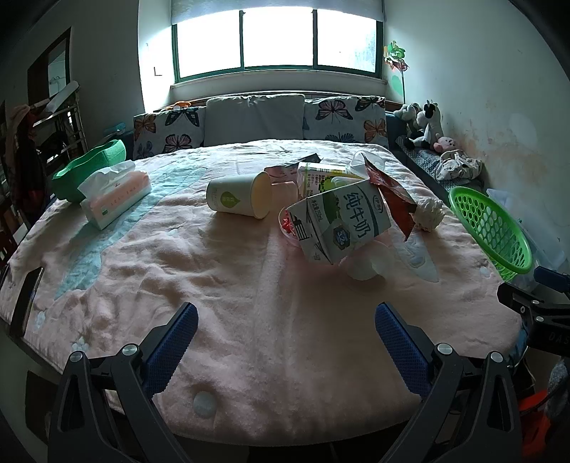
### At what distance from the camera does the tissue box @ (114, 194) appear?
334 millimeters.

### Relative to the milk carton @ (342, 224), how far back does pixel (153, 169) sit?
322 millimeters.

### Ranking the paper cup @ (241, 194) and pixel (111, 207) by distance from the camera, which comes out farther?
Pixel (111, 207).

### Next, the distance between the tissue box @ (114, 194) and the milk carton @ (342, 224).
424 millimeters.

### Which is closer: pixel (309, 166), pixel (374, 202)?
Pixel (374, 202).

### Of pixel (133, 186) and pixel (372, 130), which is a longer way from the camera?
Pixel (372, 130).

